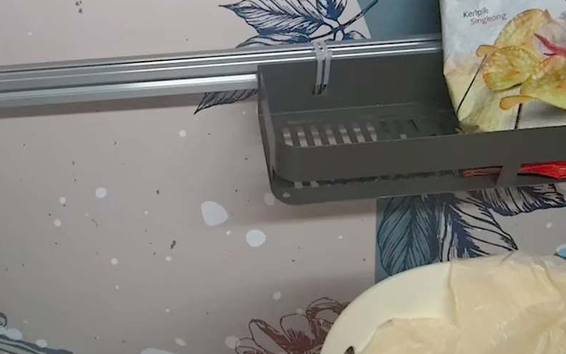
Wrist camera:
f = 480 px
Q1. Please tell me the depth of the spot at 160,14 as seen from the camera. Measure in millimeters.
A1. 490

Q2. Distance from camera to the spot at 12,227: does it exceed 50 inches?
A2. No

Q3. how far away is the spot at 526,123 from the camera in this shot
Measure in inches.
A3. 17

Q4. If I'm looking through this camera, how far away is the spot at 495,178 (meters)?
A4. 0.44

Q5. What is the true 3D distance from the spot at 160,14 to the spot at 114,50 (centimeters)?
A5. 6

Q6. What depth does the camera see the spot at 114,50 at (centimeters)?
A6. 49

